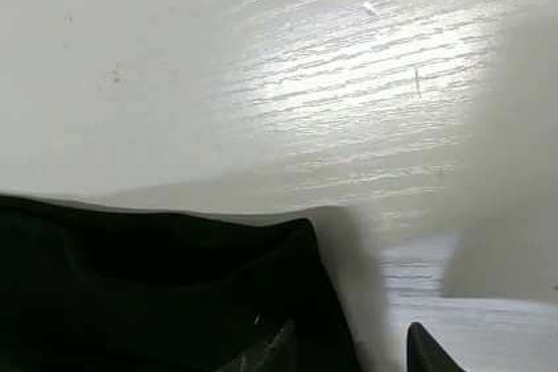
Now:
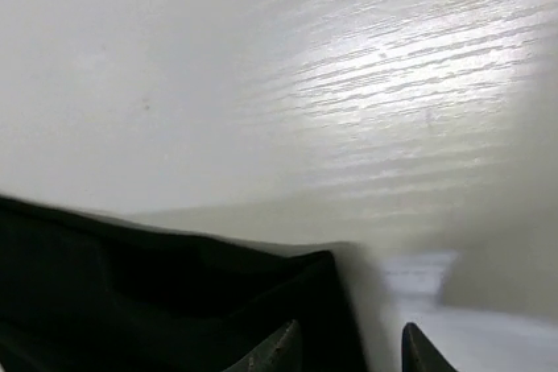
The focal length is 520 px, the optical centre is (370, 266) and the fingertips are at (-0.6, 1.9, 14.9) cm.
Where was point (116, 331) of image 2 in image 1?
[83, 322]
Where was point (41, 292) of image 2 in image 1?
out of view
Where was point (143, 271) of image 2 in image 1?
[111, 254]
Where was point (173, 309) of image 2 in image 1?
[145, 291]
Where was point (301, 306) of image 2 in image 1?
[281, 277]
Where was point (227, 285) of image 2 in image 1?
[202, 261]
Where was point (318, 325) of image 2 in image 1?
[300, 296]
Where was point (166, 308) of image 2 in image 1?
[138, 291]
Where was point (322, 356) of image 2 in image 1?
[306, 329]
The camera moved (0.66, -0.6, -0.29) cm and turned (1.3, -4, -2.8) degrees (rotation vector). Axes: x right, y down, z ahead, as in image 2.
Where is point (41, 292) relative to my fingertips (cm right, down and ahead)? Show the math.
Match in image 1: out of view, so can't triangulate
Depth ≈ 25.3 cm
Right of the camera ≈ -16.2 cm
Down from the camera ≈ 1.3 cm
Offset = (right, down, depth) - fingertips = (-16.2, 1.3, 25.3) - (-0.6, 1.9, 14.9) = (-15.6, -0.6, 10.4) cm
Between the fingers? no
